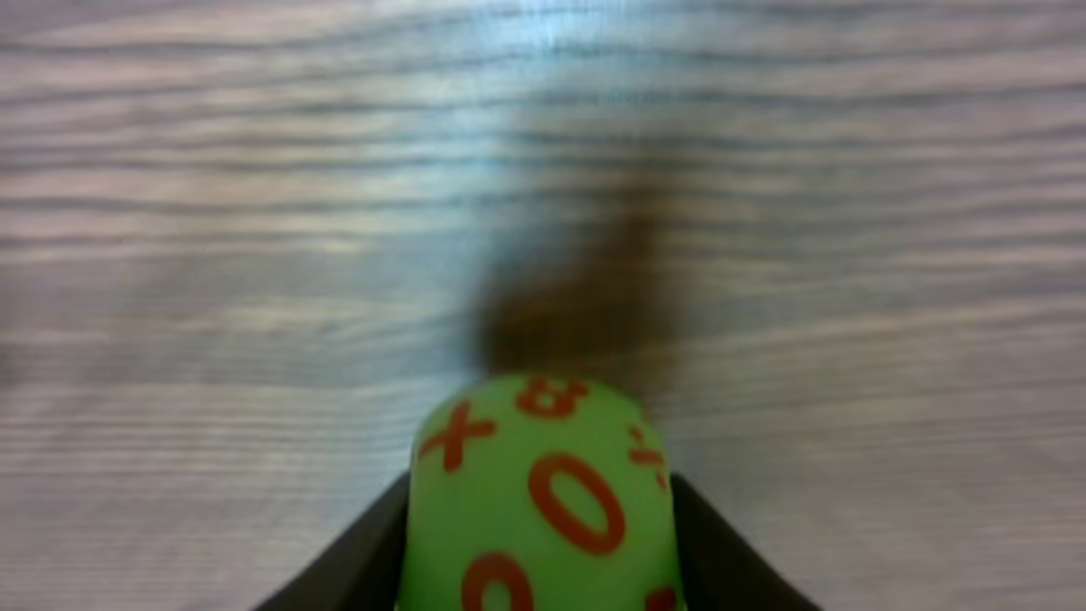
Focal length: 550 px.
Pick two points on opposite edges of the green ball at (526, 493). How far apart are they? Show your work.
True span ≈ 3.5 cm
Opposite edges: (411, 493), (669, 493)
Span in pixels = 669 − 411 = 258 px
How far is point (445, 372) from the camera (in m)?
0.141
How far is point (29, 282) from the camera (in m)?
0.141
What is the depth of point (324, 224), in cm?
13.1
